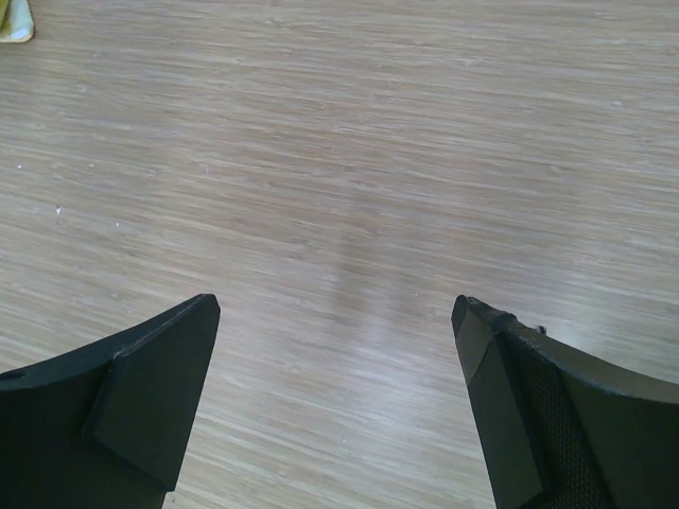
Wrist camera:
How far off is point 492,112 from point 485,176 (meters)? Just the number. 0.05
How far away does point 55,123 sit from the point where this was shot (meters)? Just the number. 0.38
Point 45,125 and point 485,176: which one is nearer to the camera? point 485,176
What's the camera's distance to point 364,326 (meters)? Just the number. 0.31
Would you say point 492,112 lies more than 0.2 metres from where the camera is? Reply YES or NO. YES.
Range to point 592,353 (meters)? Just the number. 0.27
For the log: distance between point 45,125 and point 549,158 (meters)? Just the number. 0.43
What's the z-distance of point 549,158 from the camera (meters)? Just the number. 0.28
